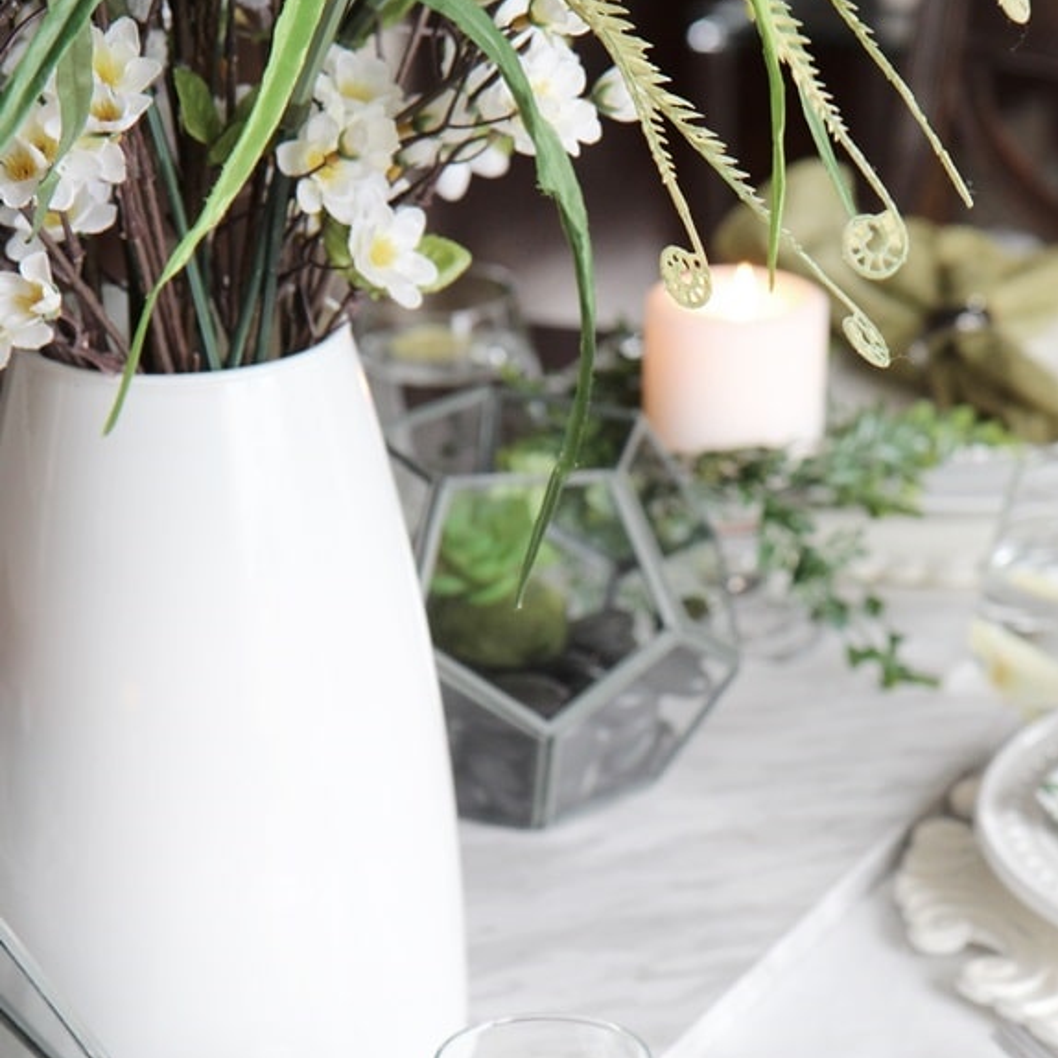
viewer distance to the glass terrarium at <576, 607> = 135.2 centimeters
